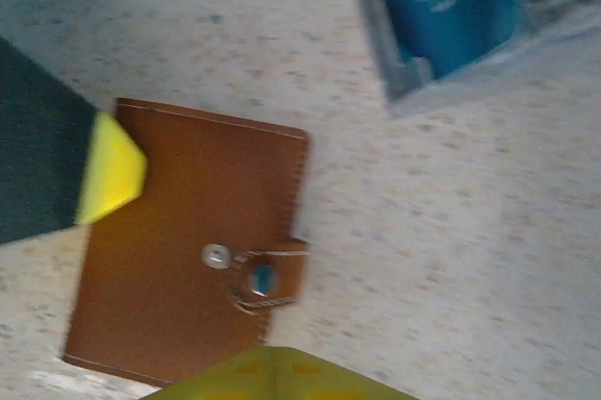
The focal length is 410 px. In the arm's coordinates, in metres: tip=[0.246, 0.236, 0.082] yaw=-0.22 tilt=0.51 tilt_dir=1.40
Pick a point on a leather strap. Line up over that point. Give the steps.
Leather strap: pixel (286, 256)
Spot straight below the gripper: (279, 311)
Gap right in the image ≈ 0.003 m
Gap up in the image ≈ 0.022 m
Image right, in the arm's axes = (cos(yaw), sin(yaw)) = (cos(-0.22), sin(-0.22)) = (0.976, -0.218)
Image up, in the arm's axes = (-sin(yaw), cos(yaw)) = (0.218, 0.976)
Move = gap right * image right + gap up * image up = 0.003 * (0.976, -0.218) + 0.022 * (0.218, 0.976) = (0.008, 0.021) m
Target = tip + move = (0.246, 0.236) + (0.008, 0.021) = (0.254, 0.257) m
Distance to move = sqrt(0.008^2 + 0.021^2) = 0.022 m
Lined up before moving (within 0.02 m)? 0.022 >= 0.02, so no
